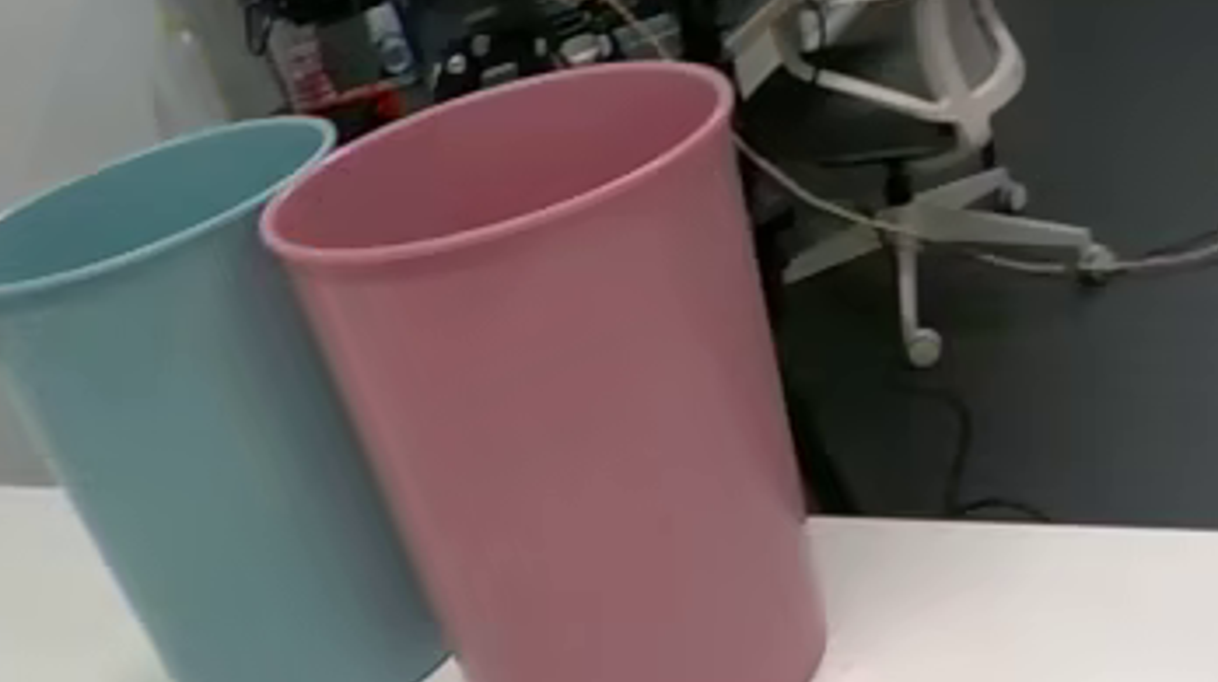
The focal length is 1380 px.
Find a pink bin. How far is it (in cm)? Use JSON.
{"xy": [565, 358], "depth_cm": 42.1}
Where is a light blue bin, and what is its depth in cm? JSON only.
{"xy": [148, 337], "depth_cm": 49.1}
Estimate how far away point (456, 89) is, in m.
1.04
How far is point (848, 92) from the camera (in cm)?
230.2
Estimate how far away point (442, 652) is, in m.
0.61
